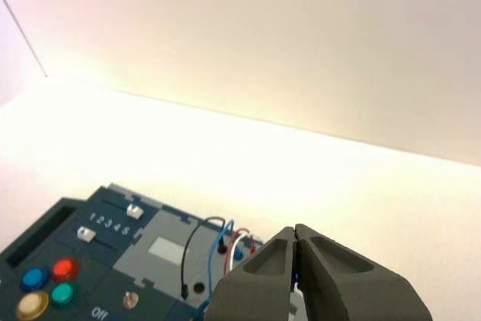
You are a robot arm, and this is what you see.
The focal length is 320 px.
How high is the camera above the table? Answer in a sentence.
The camera is at 45.3 centimeters.
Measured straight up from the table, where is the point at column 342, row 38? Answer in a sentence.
Its height is 21.0 centimeters.
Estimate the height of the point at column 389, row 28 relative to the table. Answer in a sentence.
Its height is 23.6 centimeters.
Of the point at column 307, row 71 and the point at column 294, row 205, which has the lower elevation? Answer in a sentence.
The point at column 294, row 205 is lower.
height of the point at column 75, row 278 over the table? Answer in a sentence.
Its height is 8.7 centimeters.
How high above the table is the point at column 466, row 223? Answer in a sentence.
Its height is 0.0 centimeters.
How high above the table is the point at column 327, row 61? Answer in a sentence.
Its height is 16.6 centimeters.
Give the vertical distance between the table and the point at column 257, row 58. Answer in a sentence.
Its height is 14.9 centimeters.
